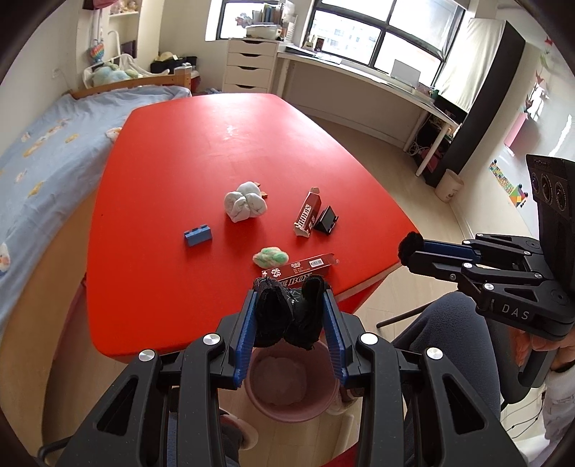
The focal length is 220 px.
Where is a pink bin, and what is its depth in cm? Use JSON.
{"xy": [287, 388], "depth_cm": 54.3}
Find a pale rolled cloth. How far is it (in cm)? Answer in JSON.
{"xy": [245, 205], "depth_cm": 26.5}
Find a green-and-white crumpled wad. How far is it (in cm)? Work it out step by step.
Location: (271, 255)
Opposite edges: (253, 260), (287, 254)
Span in the image = √((287 − 253)² + (260 − 254)²) = 35 px
True span ≈ 4.1 cm
Depth = focal length × true span ÷ span in the image = 220 × 4.1 ÷ 35 = 25.8 cm
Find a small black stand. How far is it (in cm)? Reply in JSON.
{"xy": [327, 219], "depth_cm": 30.8}
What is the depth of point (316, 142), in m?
0.48
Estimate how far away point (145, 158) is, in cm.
33.7
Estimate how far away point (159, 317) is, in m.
0.19
